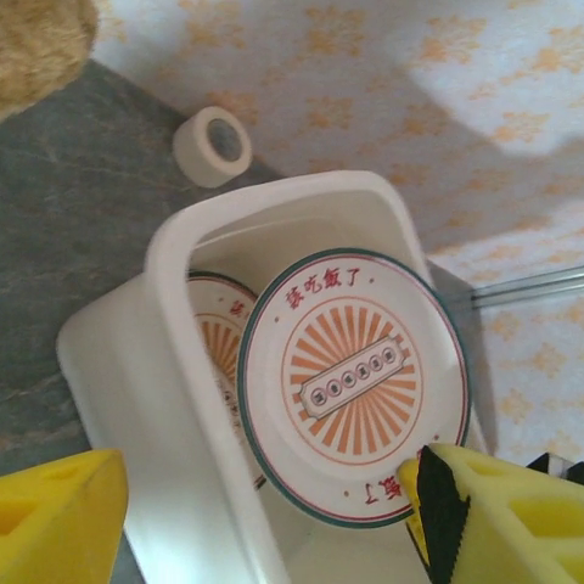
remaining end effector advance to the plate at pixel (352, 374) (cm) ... 19.8
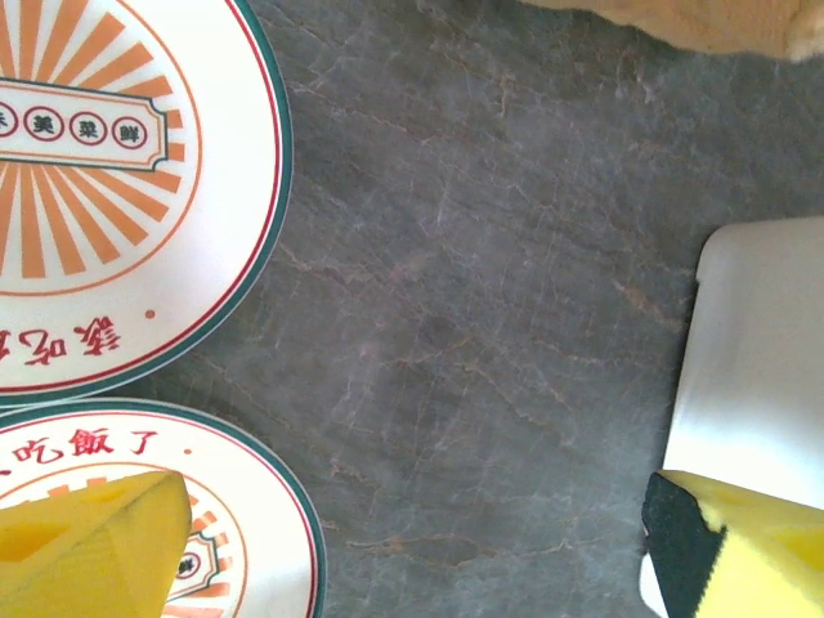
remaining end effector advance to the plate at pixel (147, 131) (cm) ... 12.4
